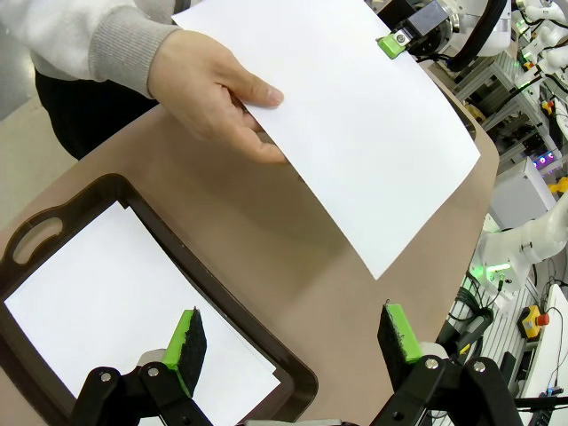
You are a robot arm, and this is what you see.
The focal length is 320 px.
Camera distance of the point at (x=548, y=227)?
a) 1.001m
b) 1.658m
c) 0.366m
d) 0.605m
d) 0.605m

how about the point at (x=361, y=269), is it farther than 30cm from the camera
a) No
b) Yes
b) Yes

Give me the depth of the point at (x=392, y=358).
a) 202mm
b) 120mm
b) 120mm

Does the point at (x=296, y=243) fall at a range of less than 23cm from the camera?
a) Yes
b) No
b) No

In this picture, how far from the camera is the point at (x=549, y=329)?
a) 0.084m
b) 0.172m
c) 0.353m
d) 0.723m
d) 0.723m

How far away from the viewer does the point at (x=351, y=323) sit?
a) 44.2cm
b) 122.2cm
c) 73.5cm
a) 44.2cm

